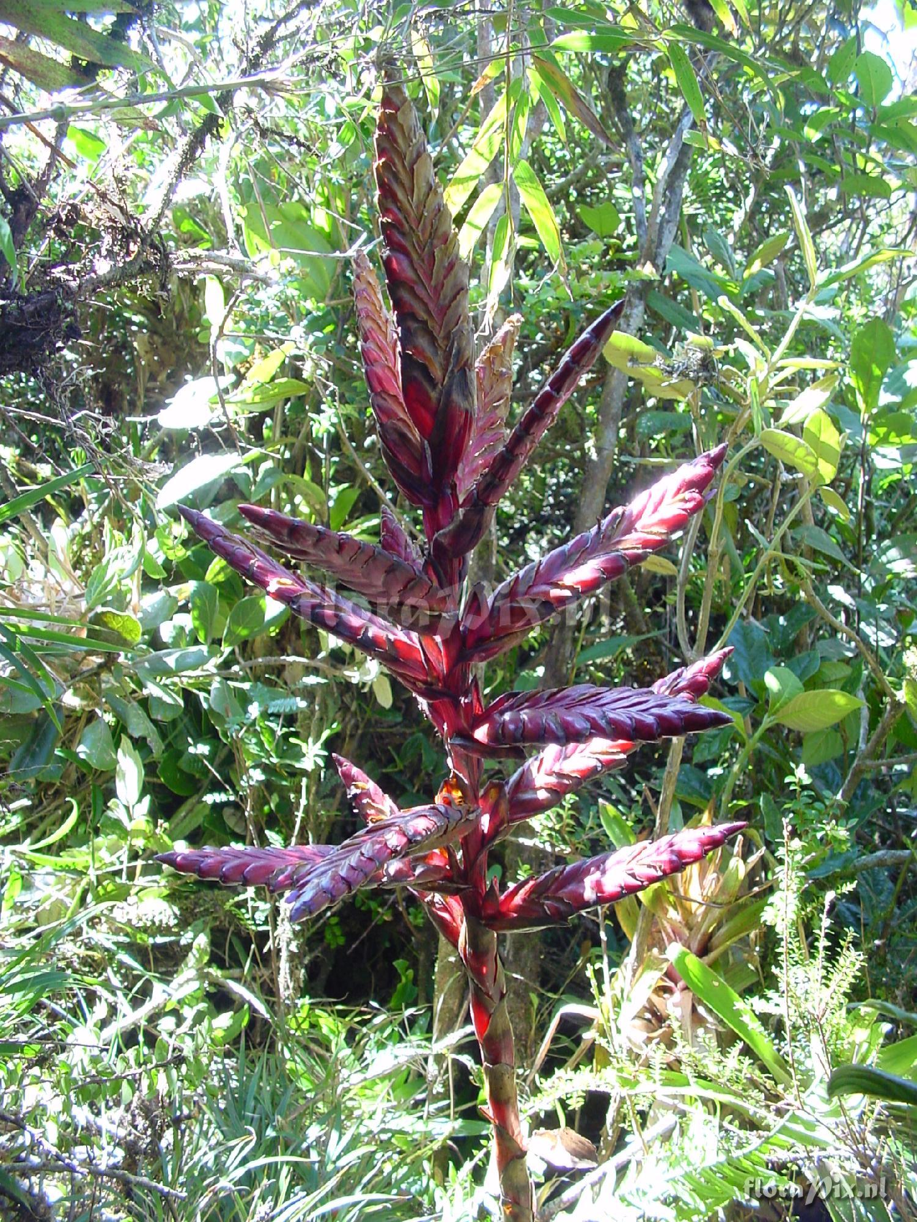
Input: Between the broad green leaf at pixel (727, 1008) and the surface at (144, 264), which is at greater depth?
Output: Farther: the surface at (144, 264)
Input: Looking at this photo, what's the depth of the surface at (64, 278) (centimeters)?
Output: About 112.4 cm from the camera.
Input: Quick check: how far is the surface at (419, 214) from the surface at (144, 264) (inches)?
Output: ~24.9 in
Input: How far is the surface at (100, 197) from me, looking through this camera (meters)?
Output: Around 1.189 m.
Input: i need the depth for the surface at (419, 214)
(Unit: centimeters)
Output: The depth is 65.4 cm.
